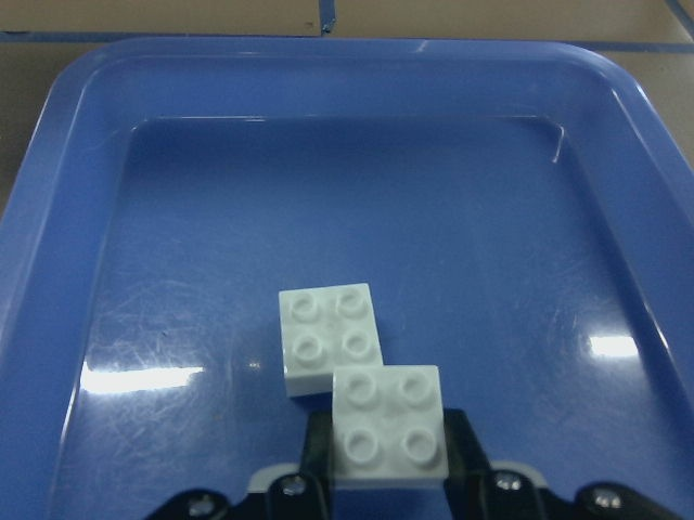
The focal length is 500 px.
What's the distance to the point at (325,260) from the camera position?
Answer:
The point at (325,260) sits about 20.7 centimeters away.
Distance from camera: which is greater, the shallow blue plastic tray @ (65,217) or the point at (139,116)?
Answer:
The point at (139,116) sits farther back.
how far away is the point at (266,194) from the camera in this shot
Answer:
Maybe 22.4 centimeters.
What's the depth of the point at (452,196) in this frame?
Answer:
About 23.1 centimeters from the camera.
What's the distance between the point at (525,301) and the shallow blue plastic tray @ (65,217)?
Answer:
Estimated: 18.0 centimeters.
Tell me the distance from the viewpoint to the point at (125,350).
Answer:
That's 17.9 centimeters.
